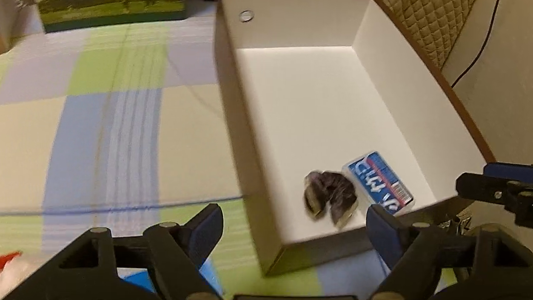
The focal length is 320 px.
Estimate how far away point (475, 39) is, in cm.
76.2
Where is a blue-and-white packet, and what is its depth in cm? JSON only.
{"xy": [377, 182], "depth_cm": 34.6}
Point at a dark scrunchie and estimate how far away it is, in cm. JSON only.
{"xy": [329, 197], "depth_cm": 32.7}
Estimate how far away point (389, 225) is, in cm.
11.1
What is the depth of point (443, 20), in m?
0.740
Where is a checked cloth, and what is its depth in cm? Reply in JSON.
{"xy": [104, 118], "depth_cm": 35.5}
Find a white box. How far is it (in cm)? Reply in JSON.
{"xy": [389, 101], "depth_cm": 46.6}
